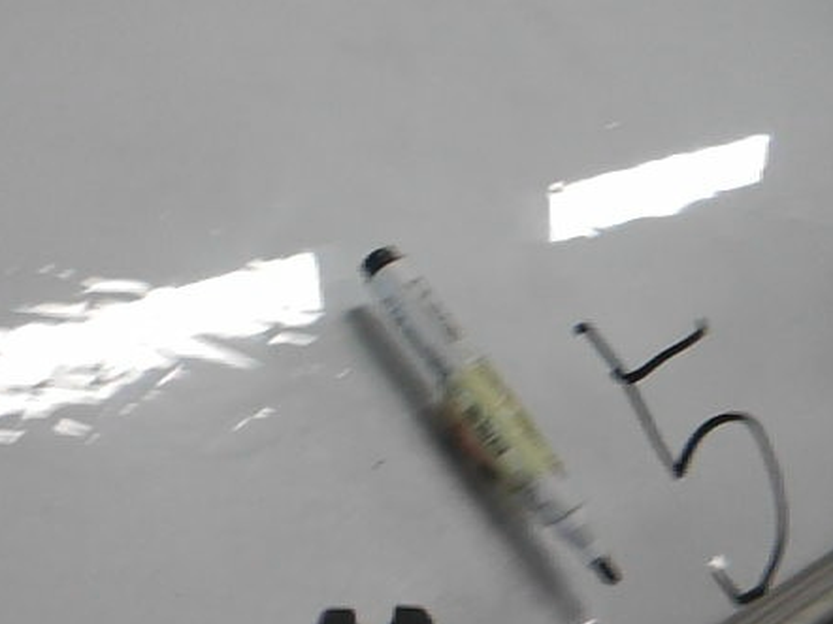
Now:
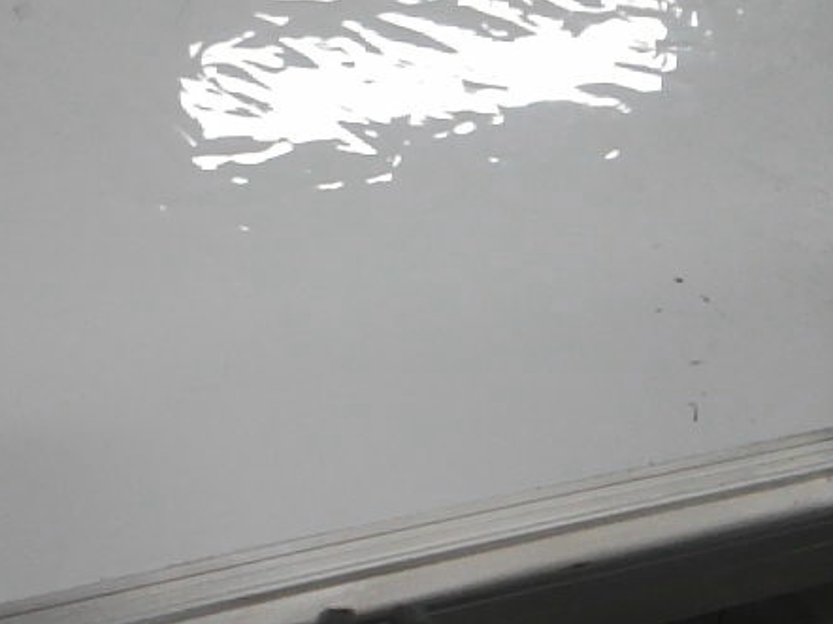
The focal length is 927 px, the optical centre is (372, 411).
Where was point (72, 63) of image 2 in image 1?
out of view
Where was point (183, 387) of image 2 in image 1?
out of view
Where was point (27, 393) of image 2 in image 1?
out of view
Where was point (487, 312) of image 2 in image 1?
out of view
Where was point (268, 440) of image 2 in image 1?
out of view
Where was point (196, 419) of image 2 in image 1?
out of view
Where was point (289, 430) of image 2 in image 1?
out of view
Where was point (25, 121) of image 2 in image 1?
out of view
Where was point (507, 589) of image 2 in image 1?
out of view
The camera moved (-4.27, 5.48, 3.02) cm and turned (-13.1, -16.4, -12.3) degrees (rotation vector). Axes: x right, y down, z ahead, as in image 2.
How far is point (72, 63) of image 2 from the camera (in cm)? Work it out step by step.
Match in image 1: out of view, so can't triangulate
Depth ≈ 20.6 cm
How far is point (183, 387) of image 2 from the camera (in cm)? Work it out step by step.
Match in image 1: out of view, so can't triangulate
Depth ≈ 19.9 cm
